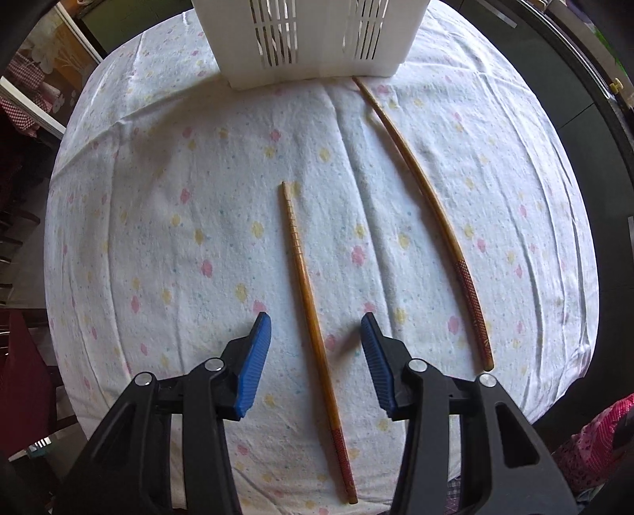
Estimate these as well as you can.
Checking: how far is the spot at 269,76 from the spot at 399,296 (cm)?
My estimate is 16.9cm.
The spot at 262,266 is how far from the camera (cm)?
That's 13.0cm.
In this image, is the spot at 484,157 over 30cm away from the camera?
no
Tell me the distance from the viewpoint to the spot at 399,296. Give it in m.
The depth is 0.128m.
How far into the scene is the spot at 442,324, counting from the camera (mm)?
It's about 127mm away.
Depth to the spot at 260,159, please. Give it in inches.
5.4in, roughly.
